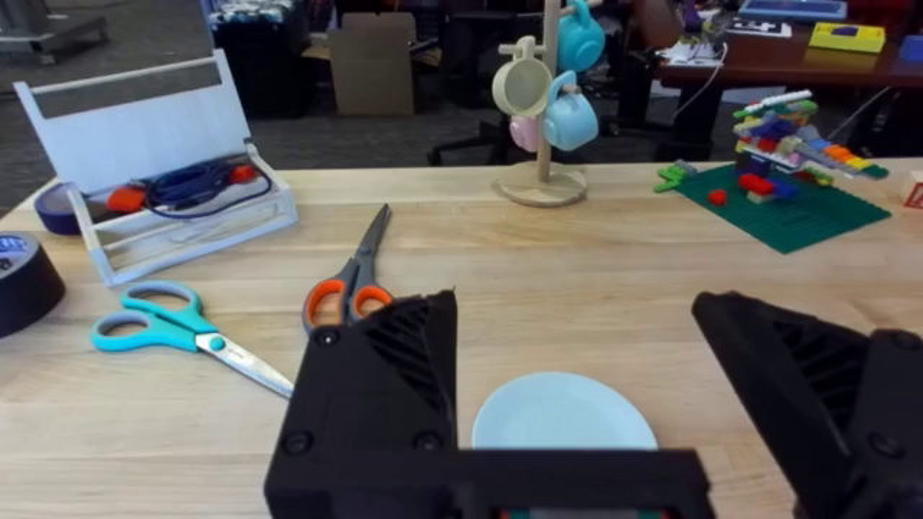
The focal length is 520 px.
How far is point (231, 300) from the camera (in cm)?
45.9
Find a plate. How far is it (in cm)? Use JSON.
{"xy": [553, 410], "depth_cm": 35.3}
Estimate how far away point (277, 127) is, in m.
3.02
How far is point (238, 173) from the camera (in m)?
0.55
